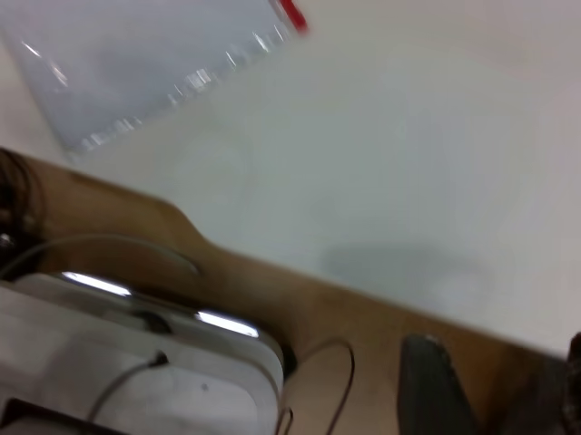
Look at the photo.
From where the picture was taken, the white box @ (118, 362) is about 81.2 cm away.
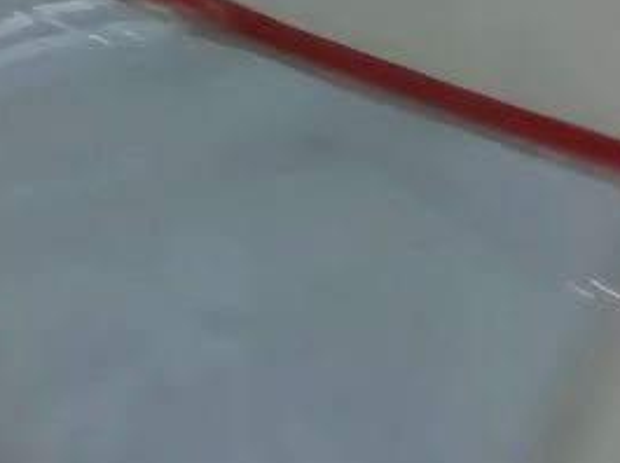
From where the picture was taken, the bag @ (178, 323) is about 48.9 cm away.
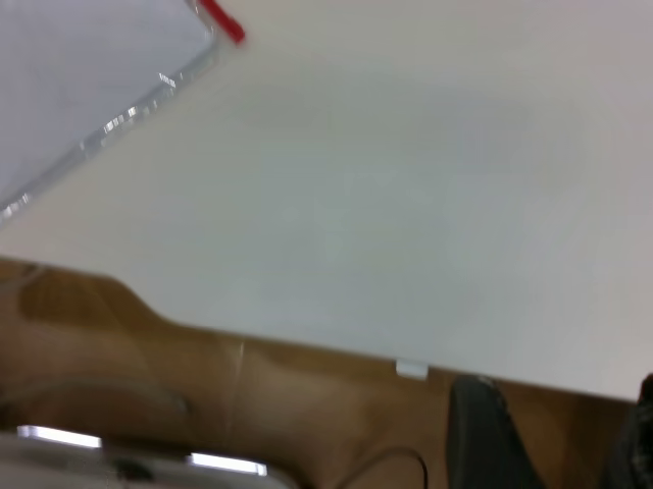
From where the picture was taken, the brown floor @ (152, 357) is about 130.5 cm away.
